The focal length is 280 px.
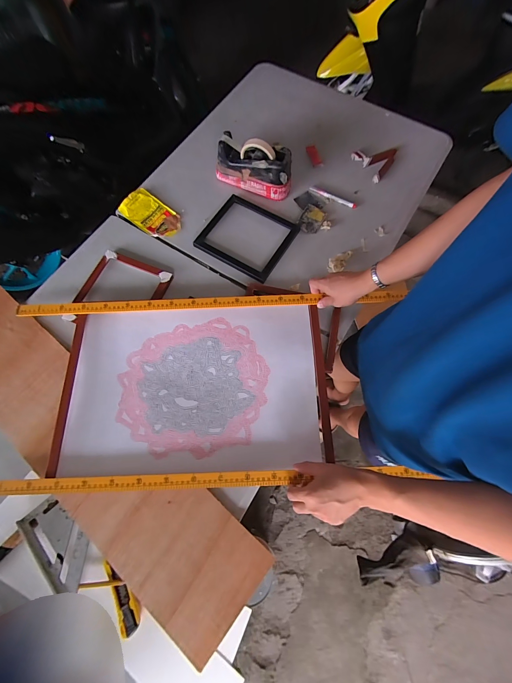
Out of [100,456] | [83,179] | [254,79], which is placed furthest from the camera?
[83,179]

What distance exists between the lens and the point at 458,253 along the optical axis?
318mm

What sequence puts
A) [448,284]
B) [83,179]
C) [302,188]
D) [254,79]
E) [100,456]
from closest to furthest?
[448,284] < [100,456] < [302,188] < [254,79] < [83,179]

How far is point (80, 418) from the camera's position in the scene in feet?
1.926

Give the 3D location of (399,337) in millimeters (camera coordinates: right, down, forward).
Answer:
(217, -6, 424)

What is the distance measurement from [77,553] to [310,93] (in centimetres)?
129.2

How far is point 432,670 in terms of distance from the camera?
988 mm

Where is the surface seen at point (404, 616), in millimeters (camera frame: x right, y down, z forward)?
(552, 1021, 1044)

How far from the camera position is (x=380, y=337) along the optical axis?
500mm

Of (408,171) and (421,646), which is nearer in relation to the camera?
(408,171)

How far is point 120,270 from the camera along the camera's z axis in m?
0.705

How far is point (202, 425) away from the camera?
585 mm

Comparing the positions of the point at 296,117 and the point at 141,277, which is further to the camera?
the point at 296,117

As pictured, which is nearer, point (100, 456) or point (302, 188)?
point (100, 456)

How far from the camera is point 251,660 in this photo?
3.312 feet

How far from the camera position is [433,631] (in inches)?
40.44

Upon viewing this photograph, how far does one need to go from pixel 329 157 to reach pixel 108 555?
1.092 m

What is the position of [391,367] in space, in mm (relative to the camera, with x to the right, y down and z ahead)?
(208, 40, 432)

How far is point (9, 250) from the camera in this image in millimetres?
1218

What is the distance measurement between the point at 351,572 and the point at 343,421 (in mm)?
605

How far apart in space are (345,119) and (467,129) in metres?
1.126

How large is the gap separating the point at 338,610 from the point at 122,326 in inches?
50.55

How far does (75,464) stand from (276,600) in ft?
3.311
